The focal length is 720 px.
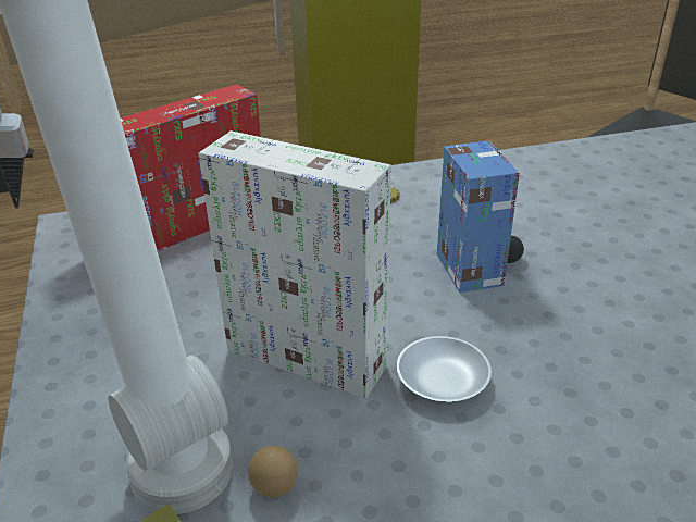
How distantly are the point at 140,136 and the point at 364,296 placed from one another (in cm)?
42.9

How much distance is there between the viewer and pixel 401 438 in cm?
76.6

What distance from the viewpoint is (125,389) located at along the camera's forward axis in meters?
0.657

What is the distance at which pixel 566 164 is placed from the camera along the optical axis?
1.273m

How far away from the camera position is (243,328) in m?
0.849

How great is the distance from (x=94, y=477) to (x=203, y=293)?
313 mm

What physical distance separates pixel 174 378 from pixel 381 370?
0.279 m

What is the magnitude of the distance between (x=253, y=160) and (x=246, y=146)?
0.034 m

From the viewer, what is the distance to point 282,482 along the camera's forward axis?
2.239 feet

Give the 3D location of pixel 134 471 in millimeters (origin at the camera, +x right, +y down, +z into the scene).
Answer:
(-207, 203, 693)

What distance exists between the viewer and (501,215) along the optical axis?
3.003ft

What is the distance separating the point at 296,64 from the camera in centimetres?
254.7

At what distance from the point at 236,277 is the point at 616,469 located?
0.449m

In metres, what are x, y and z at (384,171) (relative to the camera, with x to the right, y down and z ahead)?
(0.035, -0.087, 0.692)

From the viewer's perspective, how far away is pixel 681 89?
2.100m

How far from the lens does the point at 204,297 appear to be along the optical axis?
97.4cm

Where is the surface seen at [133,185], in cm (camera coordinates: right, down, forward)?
(-17.1, -6.0, 57.2)
